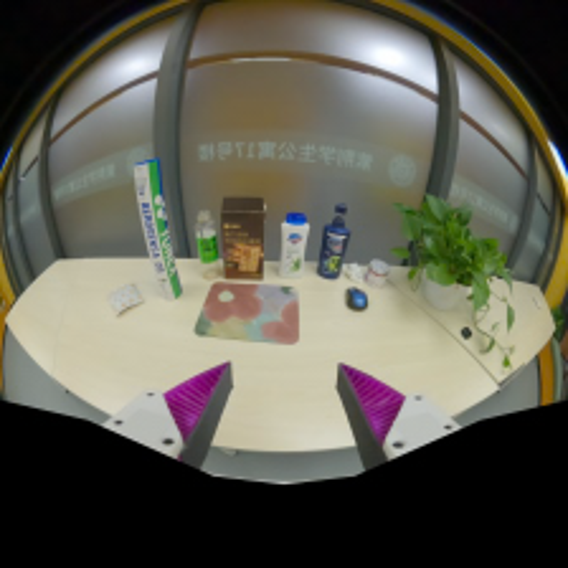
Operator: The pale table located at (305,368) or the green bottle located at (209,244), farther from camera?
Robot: I'd go with the green bottle.
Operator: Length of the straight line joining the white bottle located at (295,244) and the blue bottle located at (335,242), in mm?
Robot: Best guess: 118 millimetres.
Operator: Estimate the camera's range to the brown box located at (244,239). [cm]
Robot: It's about 59.0 centimetres away.
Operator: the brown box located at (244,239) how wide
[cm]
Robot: Looks like 11.2 centimetres.
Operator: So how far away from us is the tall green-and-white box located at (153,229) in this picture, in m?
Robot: Estimated at 0.442 metres.
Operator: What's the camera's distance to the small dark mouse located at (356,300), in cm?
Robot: About 58.5 centimetres from the camera.
